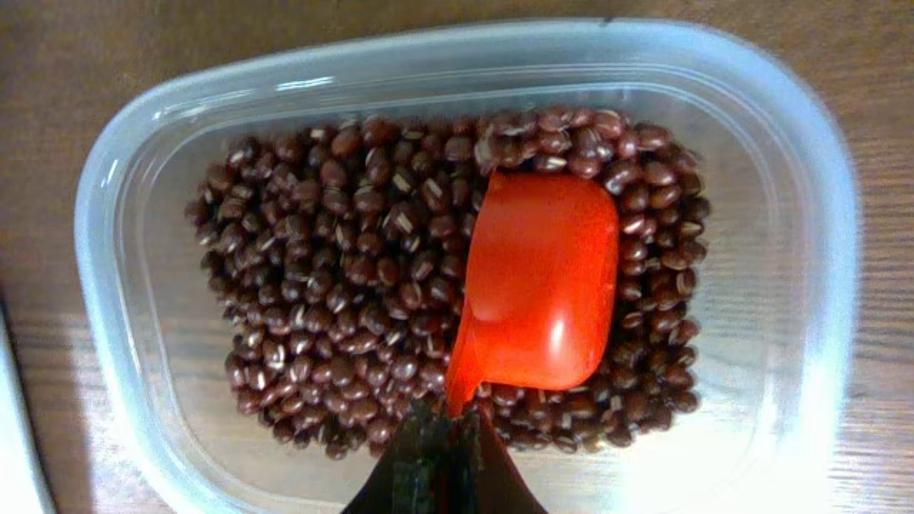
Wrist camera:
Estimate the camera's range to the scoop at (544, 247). Around 10.5 cm.
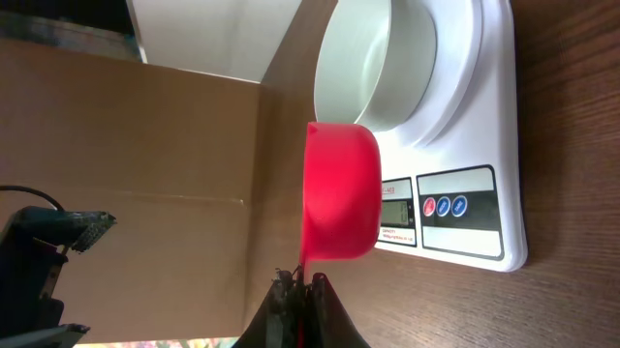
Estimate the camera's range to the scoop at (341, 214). Around 10.4 cm.
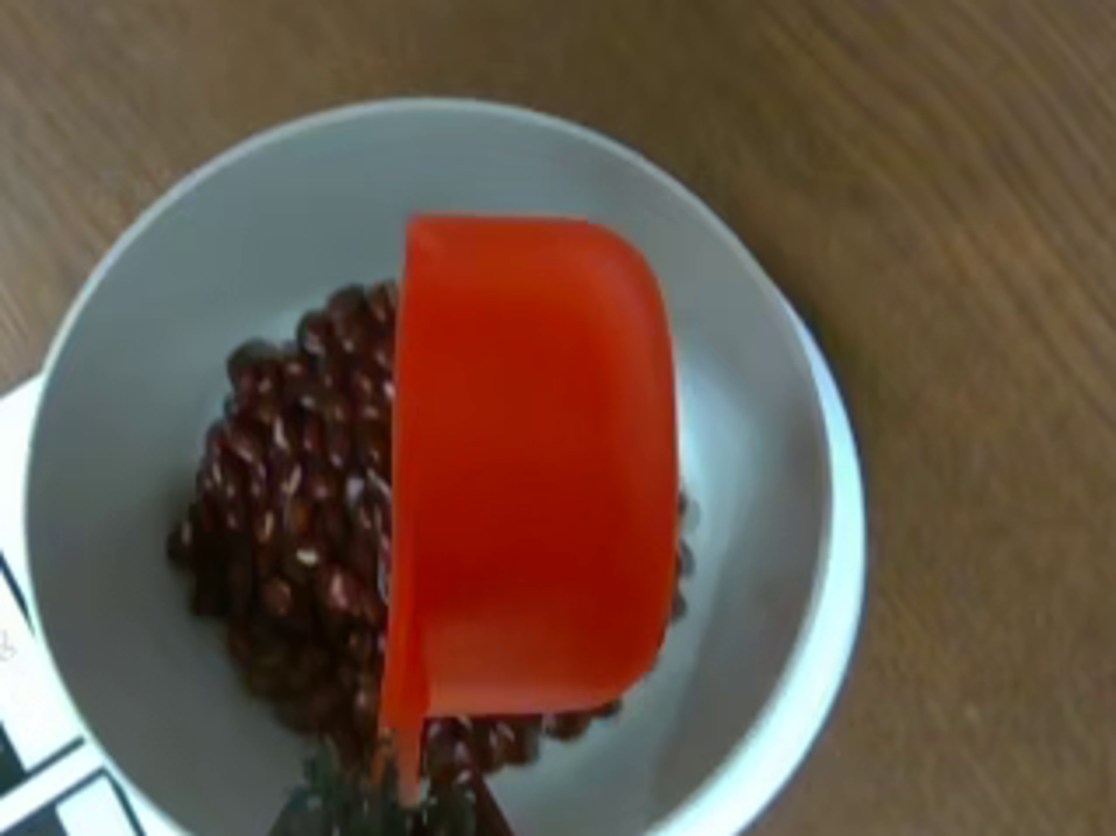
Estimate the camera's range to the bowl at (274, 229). Around 19.6 cm.
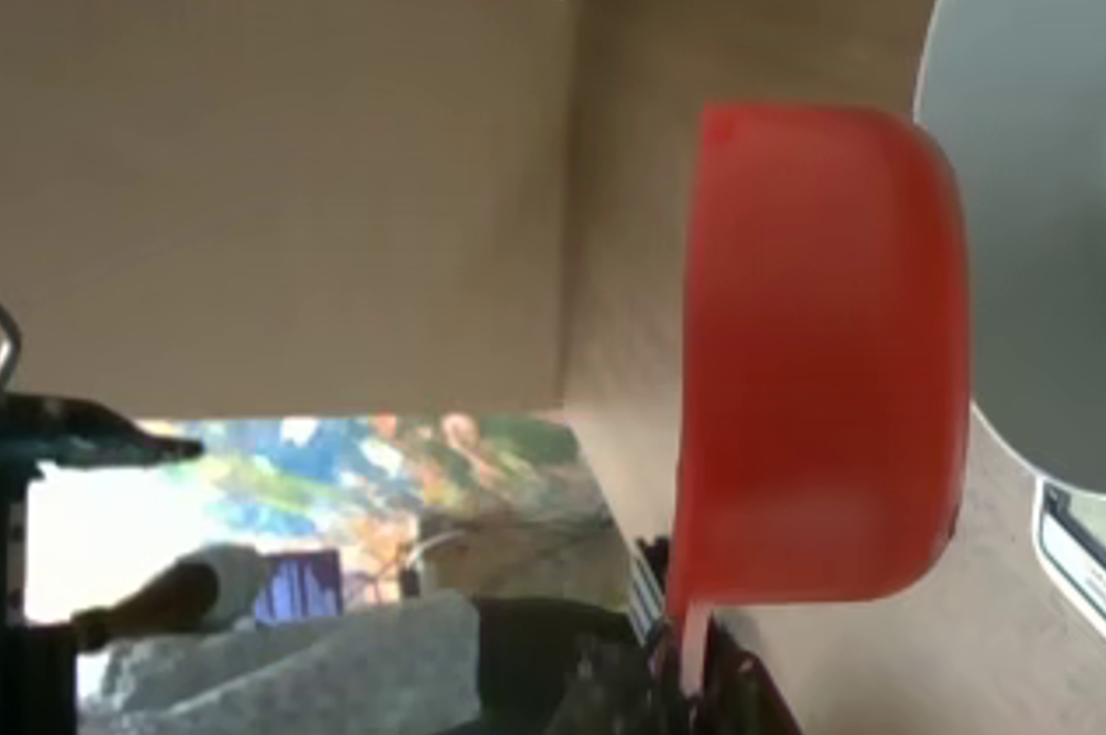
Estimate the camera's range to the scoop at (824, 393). Around 10.5 cm.
